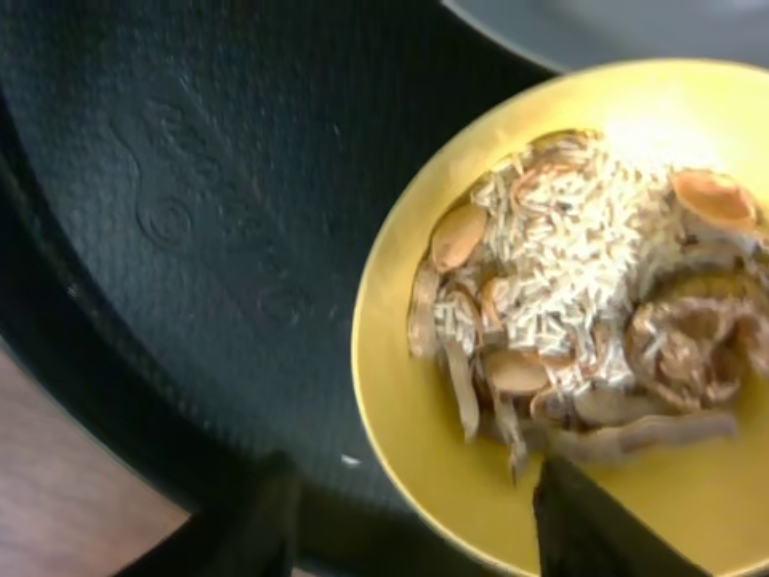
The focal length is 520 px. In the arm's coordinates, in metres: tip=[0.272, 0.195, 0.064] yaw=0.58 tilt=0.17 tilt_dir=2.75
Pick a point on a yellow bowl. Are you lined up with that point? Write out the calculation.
Yellow bowl: at (744, 499)
Spot straight below the gripper: (431, 359)
Gap right in the picture ≈ 0.076 m
Gap up in the picture ≈ -0.022 m
Picture right, in the arm's axes = (cos(yaw), sin(yaw)) = (cos(0.58), sin(0.58)) = (0.836, 0.548)
Picture up, in the arm's axes = (-sin(yaw), cos(yaw)) = (-0.548, 0.836)
Move = gap right × picture right + gap up × picture up = 0.076 × (0.836, 0.548) + (-0.022) × (-0.548, 0.836) = (0.076, 0.023) m
New position = tip + move = (0.272, 0.195) + (0.076, 0.023) = (0.348, 0.218) m
Distance to move = √(0.076² + 0.023²) = 0.079 m
Lined up (within 0.02 m)? 0.079 ≥ 0.02, so no
